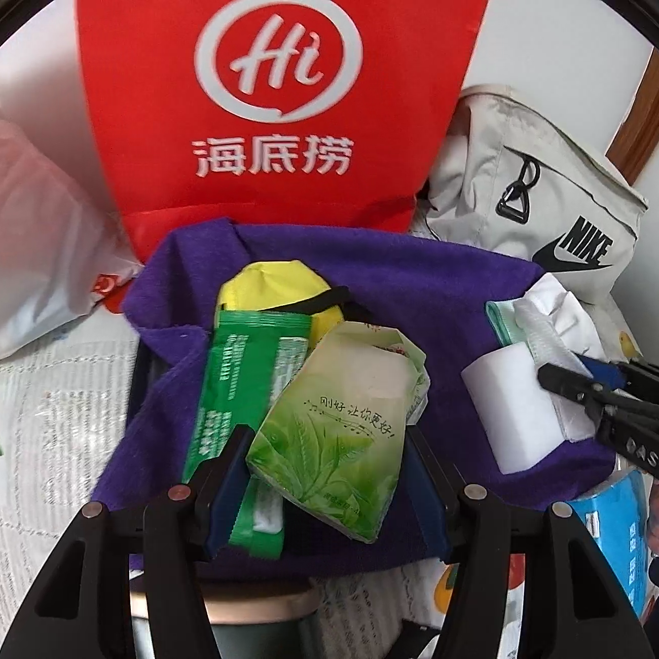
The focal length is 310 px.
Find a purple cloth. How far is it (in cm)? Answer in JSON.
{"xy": [428, 289], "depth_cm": 24.1}
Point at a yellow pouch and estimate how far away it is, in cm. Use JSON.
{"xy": [265, 284], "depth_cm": 18.0}
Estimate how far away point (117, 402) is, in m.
0.164
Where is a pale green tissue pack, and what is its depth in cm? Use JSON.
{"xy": [330, 444], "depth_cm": 10.6}
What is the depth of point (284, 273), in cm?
18.4
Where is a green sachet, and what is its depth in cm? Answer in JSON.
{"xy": [256, 353], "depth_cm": 16.1}
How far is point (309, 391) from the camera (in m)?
0.117
